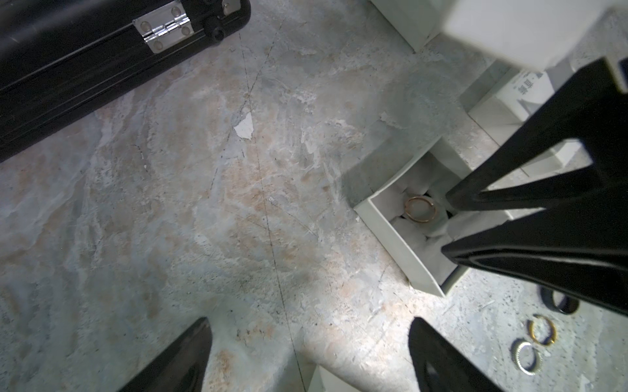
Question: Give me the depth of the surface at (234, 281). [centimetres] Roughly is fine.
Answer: 16

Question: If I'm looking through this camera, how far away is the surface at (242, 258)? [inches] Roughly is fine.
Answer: 6

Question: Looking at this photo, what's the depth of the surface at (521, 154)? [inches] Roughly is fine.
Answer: 4

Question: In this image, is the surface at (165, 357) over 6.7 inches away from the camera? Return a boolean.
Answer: False

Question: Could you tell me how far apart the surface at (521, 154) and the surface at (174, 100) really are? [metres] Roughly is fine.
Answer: 0.23

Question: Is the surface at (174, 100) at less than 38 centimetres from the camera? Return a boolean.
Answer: True

